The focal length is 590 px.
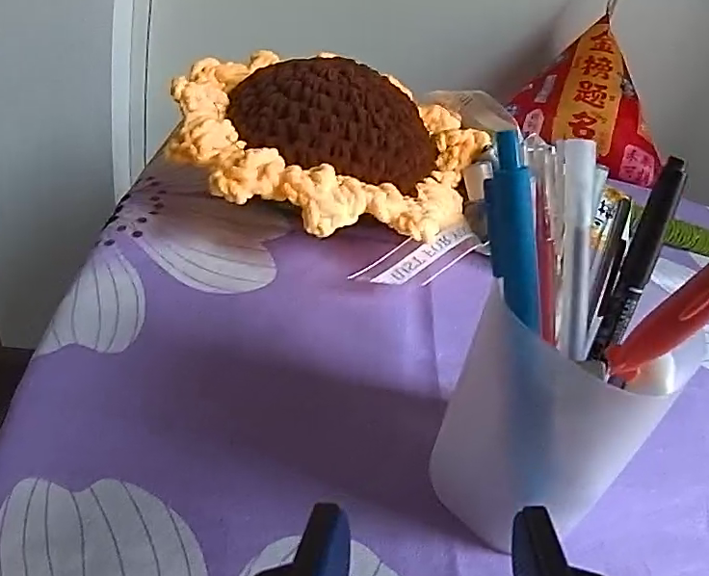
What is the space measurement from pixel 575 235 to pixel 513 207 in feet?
0.132

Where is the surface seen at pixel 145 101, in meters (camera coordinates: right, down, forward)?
(-0.257, -0.231, 0.667)

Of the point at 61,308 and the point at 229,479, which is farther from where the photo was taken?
the point at 61,308

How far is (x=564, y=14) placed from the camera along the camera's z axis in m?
0.601

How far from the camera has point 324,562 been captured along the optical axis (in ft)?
0.316

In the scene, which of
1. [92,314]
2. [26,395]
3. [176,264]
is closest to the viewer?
[26,395]

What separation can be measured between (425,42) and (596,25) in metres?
0.191

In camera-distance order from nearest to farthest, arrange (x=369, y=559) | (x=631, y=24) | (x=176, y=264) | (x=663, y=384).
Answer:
(x=663, y=384) < (x=369, y=559) < (x=176, y=264) < (x=631, y=24)

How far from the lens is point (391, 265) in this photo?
0.311 meters

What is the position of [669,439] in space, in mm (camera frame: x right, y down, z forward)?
(157, 73, 259)

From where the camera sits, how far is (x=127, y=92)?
25.17 inches

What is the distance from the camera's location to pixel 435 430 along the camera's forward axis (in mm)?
244

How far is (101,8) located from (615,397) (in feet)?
2.009

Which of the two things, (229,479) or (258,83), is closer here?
(229,479)

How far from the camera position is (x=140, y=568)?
0.174m

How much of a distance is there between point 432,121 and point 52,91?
452 millimetres

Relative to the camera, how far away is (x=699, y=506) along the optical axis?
0.742 feet

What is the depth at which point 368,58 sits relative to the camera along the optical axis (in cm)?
64.2

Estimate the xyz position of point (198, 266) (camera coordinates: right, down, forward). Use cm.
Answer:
(-8.4, -1.3, 31.1)

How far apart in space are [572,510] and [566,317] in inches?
2.68

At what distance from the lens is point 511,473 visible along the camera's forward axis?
0.587 ft

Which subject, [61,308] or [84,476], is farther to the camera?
[61,308]

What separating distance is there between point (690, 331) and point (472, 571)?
0.114 meters
